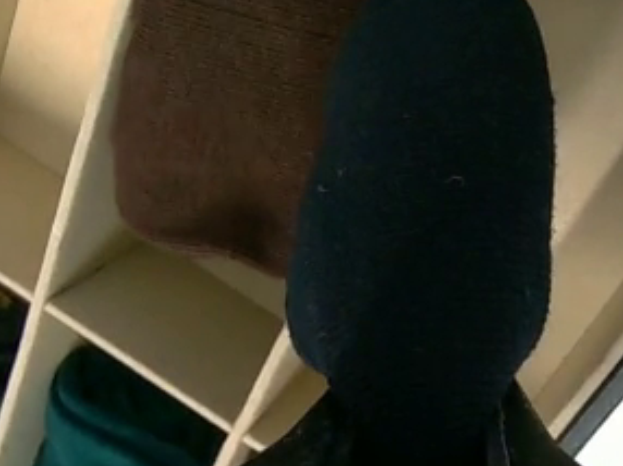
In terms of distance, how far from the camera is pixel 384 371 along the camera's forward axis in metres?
0.112

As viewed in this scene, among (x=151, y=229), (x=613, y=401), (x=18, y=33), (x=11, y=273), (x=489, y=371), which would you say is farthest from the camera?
(x=18, y=33)

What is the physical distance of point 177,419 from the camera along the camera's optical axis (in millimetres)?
245

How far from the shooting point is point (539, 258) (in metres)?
0.117

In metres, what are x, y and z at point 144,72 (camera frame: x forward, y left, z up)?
(0.174, 0.031, 0.030)

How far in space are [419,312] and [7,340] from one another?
0.619 feet

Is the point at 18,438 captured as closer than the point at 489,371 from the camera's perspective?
No

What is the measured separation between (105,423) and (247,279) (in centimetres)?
5.4

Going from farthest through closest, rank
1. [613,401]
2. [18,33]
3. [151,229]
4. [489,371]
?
[18,33] → [151,229] → [613,401] → [489,371]

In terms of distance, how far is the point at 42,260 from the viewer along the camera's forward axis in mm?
234

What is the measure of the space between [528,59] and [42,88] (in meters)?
0.165

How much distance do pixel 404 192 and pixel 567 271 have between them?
100mm

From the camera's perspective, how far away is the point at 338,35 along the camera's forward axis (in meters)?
0.162

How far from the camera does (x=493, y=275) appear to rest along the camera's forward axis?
0.369ft

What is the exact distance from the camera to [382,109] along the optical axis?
12.2cm

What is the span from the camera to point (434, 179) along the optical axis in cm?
11.5

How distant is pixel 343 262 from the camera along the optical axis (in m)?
0.119

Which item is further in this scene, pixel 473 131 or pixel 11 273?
pixel 11 273

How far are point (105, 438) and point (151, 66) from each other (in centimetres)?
11.6

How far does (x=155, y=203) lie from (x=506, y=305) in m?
0.095

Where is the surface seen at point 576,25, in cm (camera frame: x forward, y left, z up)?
(18.0, -5.7, 4.5)

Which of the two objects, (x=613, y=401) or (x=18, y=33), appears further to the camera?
(x=18, y=33)

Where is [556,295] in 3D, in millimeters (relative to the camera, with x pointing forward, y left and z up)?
(205, -60, -15)
